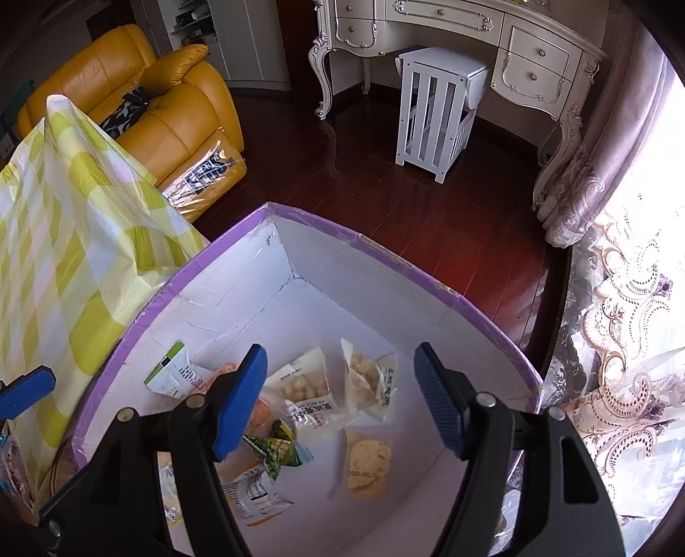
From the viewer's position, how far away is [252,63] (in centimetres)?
135.4

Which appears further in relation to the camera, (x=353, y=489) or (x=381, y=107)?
(x=381, y=107)

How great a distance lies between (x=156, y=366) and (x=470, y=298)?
2.642 feet

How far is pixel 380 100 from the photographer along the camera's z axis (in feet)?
4.450

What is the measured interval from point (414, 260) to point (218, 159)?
30.74 inches

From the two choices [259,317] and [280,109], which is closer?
[259,317]

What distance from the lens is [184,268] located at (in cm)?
16.8

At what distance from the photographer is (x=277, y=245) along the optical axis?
0.759 feet

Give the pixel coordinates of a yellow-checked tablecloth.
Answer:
[64, 257]

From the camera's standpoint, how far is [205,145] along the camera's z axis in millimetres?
765

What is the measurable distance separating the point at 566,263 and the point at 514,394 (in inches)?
39.81

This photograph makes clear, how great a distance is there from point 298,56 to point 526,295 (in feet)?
5.110

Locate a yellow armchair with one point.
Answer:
(152, 92)

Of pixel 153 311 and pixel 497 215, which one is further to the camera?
pixel 497 215

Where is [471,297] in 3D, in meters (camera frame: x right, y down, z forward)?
(0.407, 0.046, 0.755)

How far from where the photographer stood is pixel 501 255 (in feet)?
2.670

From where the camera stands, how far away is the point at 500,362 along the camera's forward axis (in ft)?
0.476

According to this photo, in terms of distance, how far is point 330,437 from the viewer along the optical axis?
0.212 m

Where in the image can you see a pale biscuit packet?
(370, 381)

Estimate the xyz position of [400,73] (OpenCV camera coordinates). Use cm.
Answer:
(19.8, -70.0, 66.6)
